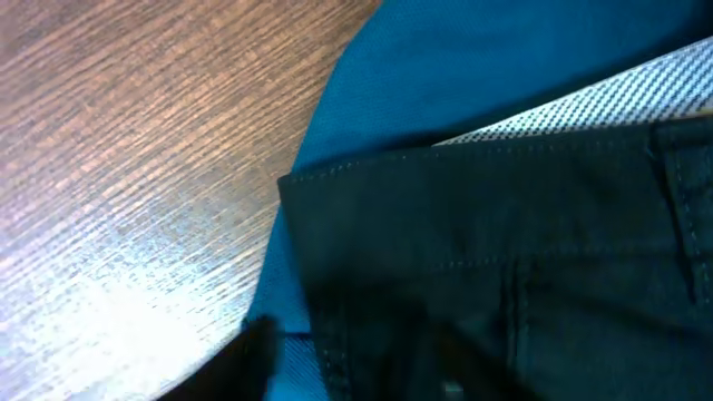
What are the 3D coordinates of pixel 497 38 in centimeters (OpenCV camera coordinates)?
(3.9, -4.4, 9.8)

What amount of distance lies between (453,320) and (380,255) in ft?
0.091

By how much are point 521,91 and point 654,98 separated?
0.035 m

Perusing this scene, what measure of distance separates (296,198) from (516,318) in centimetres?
7.0

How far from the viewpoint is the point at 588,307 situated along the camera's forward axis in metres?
0.100

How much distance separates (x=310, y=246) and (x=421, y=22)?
0.070m

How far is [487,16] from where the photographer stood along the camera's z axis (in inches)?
4.01

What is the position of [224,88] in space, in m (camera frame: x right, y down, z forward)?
(-0.043, -0.037, 0.121)

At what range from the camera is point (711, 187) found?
0.105 m

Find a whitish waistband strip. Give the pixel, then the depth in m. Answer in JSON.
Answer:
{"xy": [589, 106], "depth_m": 0.099}

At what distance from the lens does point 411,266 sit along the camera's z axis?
0.102 metres

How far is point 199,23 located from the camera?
120mm

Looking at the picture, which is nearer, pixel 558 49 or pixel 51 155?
pixel 558 49

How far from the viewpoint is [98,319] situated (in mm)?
129

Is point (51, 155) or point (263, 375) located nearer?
point (263, 375)

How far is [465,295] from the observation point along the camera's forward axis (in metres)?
0.102

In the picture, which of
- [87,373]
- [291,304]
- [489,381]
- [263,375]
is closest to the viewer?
[489,381]

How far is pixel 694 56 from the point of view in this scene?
0.316ft
